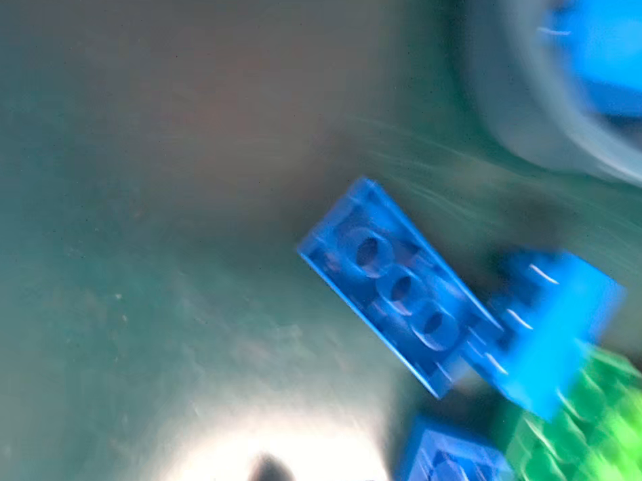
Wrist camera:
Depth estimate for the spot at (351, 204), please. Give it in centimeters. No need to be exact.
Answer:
15 cm.
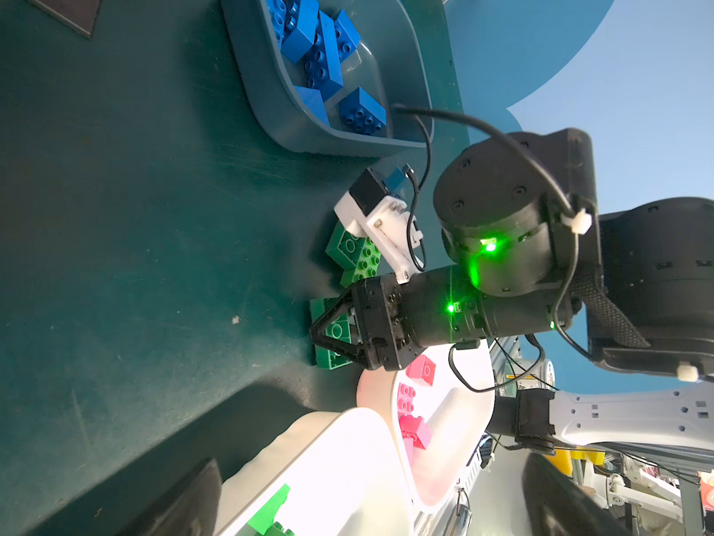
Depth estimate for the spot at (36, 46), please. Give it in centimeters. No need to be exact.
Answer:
18 cm.
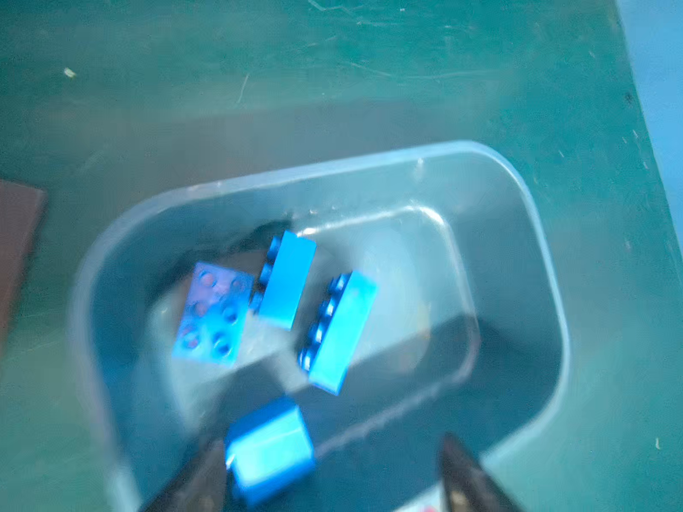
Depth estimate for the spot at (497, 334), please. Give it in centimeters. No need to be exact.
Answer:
21 cm.
